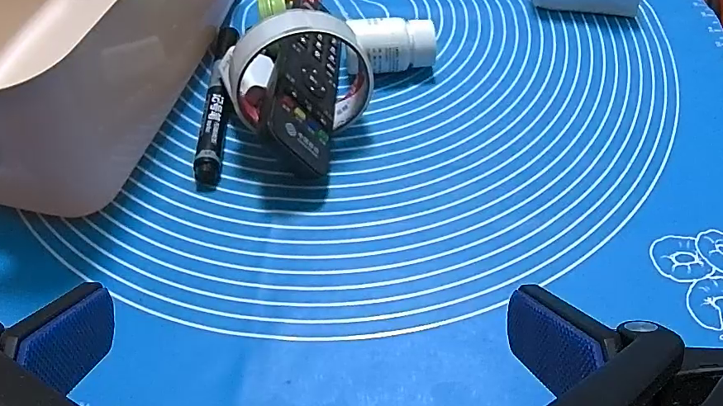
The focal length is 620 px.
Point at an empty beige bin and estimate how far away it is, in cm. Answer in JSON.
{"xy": [51, 31], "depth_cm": 49.7}
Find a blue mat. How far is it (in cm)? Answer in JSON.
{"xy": [530, 147], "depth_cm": 36.8}
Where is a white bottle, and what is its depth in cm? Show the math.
Pixel: (398, 45)
Endpoints: (361, 47), (436, 43)
Size in pixels = √((436 - 361)² + (47 - 43)²) = 75 px
Physical size ≈ 5.0 cm
Depth = focal length × physical size / size in pixels = 620 × 5.0 / 75 = 41.3 cm
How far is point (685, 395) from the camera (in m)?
0.079
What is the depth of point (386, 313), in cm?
29.9
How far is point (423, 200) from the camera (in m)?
0.347
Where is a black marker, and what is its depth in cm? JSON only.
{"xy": [214, 118], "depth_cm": 38.6}
